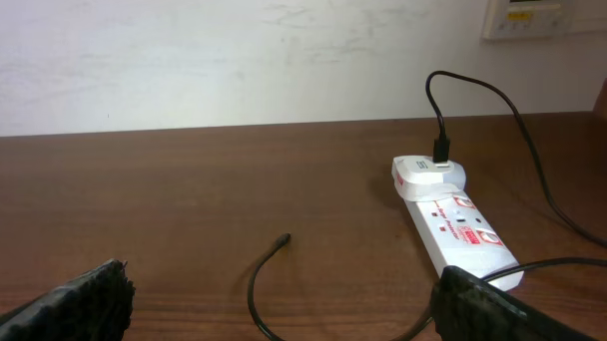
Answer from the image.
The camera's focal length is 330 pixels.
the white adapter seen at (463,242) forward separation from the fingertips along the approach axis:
17 cm.
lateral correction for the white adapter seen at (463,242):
Right.
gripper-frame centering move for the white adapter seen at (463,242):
Right 16 cm, then down 12 cm.
